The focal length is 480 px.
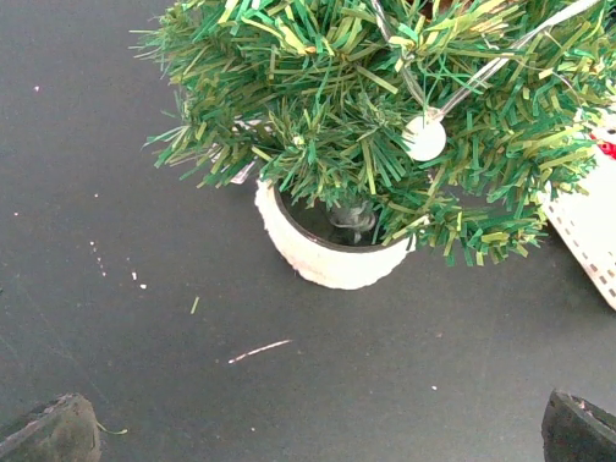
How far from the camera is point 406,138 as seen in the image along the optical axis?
0.168 meters

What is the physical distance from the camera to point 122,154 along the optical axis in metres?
0.385

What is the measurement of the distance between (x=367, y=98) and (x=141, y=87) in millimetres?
317

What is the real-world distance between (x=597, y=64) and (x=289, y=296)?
0.759 feet

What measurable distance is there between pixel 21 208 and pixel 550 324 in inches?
15.35

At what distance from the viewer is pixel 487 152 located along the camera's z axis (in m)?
0.172

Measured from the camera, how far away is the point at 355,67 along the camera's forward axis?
15.5 centimetres

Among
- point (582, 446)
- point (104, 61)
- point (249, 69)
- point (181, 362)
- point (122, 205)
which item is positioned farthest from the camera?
point (104, 61)

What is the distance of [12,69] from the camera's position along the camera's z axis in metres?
0.426

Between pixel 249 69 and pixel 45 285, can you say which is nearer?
pixel 249 69

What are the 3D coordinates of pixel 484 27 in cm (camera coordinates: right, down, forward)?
(4.8, -5.5, 13.1)

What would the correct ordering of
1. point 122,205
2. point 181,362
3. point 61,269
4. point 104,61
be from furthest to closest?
point 104,61
point 122,205
point 61,269
point 181,362

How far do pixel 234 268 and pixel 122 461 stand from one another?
5.42 inches

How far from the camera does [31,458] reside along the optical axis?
0.073 meters

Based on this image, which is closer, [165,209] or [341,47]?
[341,47]

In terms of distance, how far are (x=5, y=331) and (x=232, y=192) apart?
17.8 centimetres

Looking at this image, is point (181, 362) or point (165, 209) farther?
point (165, 209)

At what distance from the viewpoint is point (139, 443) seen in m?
0.277

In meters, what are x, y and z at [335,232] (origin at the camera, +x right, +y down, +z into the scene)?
(0.018, 0.001, 0.313)

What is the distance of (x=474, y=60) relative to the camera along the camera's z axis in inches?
5.62

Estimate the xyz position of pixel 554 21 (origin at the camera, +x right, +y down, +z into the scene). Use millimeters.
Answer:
(71, -60, 137)

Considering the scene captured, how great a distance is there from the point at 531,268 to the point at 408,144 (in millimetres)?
232

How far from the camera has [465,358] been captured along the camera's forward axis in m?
0.313
